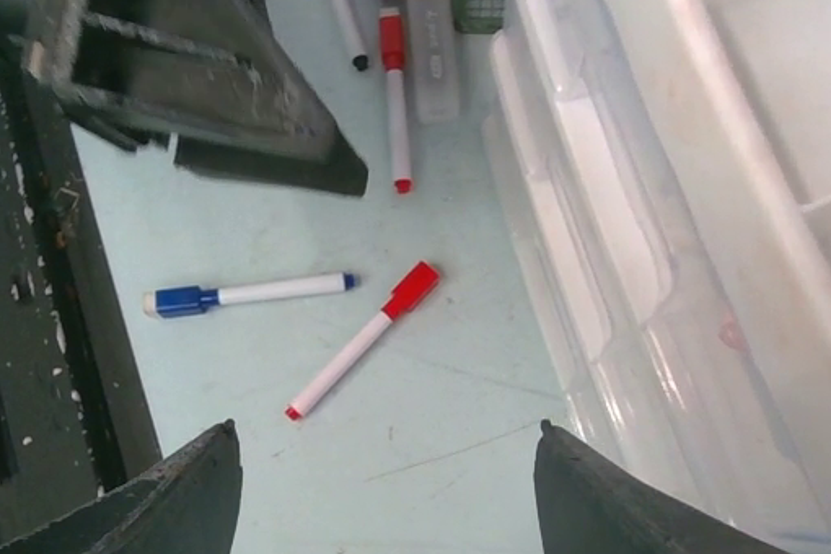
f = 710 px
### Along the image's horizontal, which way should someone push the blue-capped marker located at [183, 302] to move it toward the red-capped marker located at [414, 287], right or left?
Right

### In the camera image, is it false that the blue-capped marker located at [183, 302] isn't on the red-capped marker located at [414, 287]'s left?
Yes

